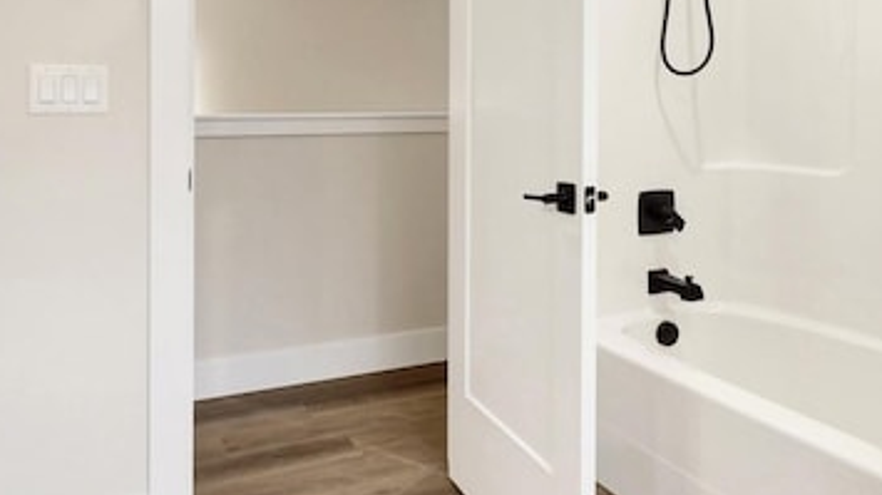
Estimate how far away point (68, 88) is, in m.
1.92
